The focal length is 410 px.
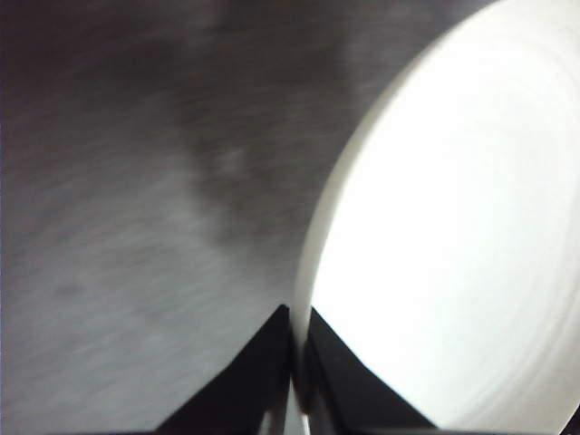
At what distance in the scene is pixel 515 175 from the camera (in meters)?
0.177

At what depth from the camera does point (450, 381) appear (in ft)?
0.632

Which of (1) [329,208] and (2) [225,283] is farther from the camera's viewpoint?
(2) [225,283]

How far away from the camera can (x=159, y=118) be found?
17.6cm

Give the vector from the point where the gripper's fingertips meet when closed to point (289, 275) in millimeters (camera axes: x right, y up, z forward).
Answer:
(-5, -3, 108)

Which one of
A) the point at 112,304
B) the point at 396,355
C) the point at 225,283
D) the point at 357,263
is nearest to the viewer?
the point at 357,263

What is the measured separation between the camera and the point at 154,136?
0.177 metres

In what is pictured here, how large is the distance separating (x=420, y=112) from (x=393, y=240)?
44mm

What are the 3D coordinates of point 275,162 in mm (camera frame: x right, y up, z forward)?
(-11, 28, 211)

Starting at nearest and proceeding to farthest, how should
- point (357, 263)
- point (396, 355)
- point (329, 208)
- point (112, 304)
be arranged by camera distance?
point (329, 208) < point (357, 263) < point (396, 355) < point (112, 304)

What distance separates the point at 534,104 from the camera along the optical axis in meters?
0.162

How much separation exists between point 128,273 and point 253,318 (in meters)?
0.072

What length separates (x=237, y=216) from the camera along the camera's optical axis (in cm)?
20.7

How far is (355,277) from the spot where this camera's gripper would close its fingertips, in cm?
2.4

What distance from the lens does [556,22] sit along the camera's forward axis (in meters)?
0.133

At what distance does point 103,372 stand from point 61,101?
11.8 cm

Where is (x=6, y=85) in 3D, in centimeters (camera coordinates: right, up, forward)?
(-10.3, 4.7, 14.6)

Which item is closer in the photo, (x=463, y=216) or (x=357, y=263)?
(x=357, y=263)

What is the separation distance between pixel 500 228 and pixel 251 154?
0.121 meters

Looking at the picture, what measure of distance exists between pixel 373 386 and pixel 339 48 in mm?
186

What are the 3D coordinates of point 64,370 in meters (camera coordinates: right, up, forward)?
(-0.100, -0.065, 0.178)

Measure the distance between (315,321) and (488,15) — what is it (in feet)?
0.321

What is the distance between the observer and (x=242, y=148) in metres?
0.200

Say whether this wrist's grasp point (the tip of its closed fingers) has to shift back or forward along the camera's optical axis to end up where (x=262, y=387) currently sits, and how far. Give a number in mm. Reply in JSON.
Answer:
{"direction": "back", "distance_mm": 44}

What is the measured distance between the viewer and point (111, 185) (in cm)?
17.2

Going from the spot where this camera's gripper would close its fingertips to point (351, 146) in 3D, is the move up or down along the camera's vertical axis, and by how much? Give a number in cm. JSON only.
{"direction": "up", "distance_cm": 4.7}

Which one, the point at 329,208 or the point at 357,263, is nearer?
the point at 329,208
